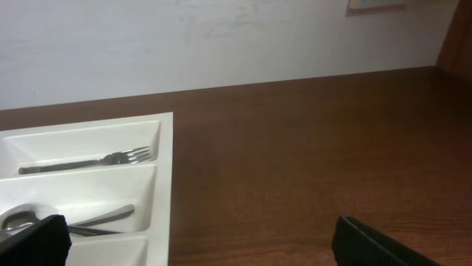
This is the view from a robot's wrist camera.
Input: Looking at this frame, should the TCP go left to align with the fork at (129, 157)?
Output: yes
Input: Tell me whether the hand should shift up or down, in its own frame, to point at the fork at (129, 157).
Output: down
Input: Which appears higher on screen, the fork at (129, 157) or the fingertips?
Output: the fork at (129, 157)
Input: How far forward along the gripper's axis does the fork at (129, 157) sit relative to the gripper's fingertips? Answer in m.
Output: about 0.292m
